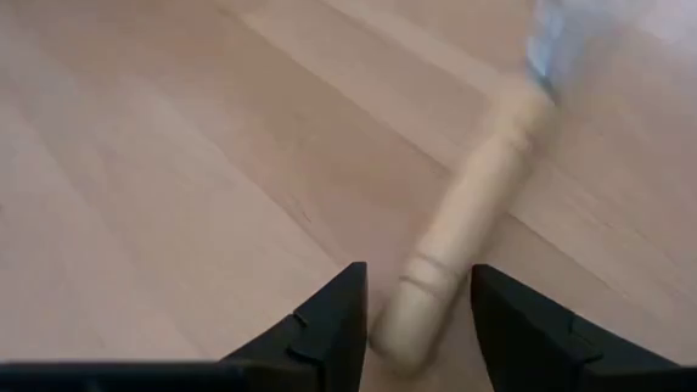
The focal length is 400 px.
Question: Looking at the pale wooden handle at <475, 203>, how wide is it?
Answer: 15 millimetres

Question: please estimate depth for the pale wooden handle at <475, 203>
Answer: 115 millimetres

